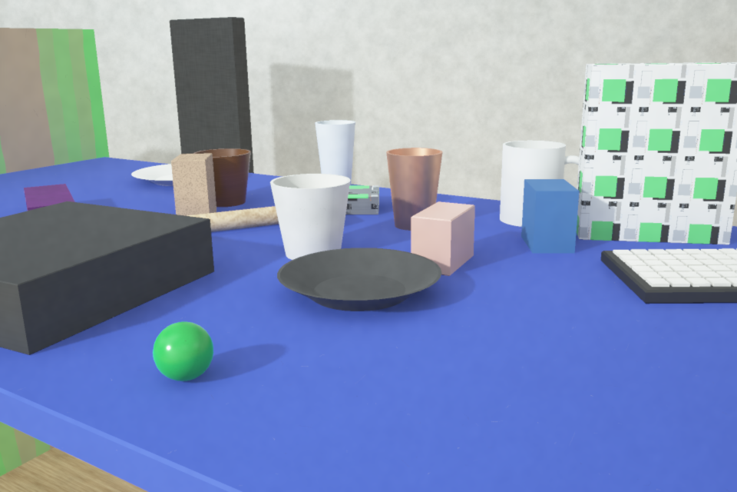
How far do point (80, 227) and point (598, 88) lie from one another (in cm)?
59.2

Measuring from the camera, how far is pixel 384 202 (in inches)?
41.68

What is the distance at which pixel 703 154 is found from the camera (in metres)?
0.789

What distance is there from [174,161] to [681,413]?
2.337ft

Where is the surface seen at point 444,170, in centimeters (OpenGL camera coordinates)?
(36.8, 36.8, -330.0)

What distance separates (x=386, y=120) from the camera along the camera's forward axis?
3246 mm

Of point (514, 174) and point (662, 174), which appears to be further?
point (514, 174)

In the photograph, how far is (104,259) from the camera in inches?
23.64

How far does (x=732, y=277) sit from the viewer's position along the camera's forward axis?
0.648 metres

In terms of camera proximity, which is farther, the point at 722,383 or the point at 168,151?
the point at 168,151

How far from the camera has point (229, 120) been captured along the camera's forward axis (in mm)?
2337

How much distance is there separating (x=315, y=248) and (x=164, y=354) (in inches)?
12.12

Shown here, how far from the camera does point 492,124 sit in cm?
322.8

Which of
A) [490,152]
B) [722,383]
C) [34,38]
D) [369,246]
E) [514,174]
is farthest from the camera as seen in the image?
[490,152]

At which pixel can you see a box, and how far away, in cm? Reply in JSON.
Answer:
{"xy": [658, 153], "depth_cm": 79.8}

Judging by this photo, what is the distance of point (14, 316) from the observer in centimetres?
53.8

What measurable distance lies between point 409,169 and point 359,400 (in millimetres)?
450

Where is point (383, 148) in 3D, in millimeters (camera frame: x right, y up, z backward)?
(72, 470, -3285)
